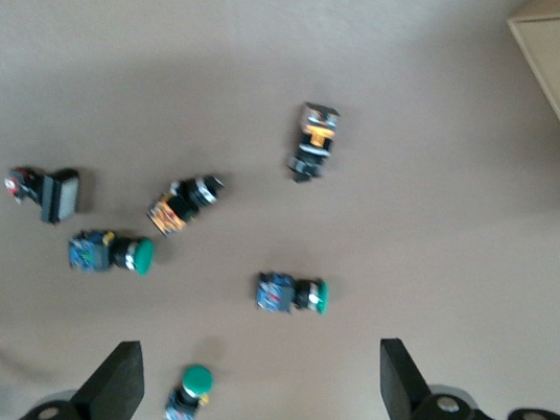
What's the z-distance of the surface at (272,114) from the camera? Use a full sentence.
Relative to the camera, the surface at (272,114) sits at a depth of 39.8 centimeters.
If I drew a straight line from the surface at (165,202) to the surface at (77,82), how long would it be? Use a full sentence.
The real-world distance between the surface at (165,202) and the surface at (77,82) is approximately 13.9 centimeters.
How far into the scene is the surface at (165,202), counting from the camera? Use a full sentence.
The estimated depth of the surface at (165,202) from the camera is 40.3 centimeters.
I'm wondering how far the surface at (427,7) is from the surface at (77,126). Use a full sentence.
The segment joining the surface at (77,126) and the surface at (427,7) has a length of 35.3 centimeters.
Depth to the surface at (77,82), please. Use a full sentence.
Looking through the camera, the surface at (77,82) is about 37.9 centimeters away.
